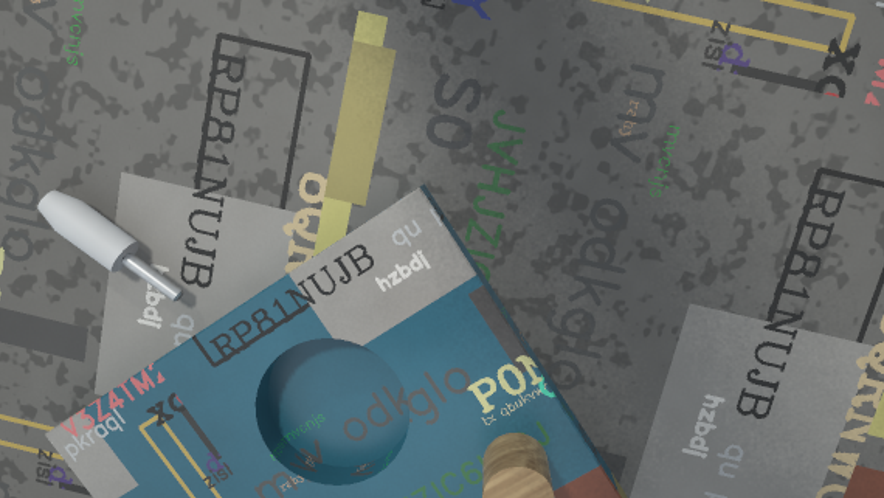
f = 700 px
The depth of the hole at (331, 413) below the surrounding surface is 1.1 cm.
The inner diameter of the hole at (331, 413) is 4.1 cm.
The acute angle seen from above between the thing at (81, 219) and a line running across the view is 37 deg.
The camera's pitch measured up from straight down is 10 deg.
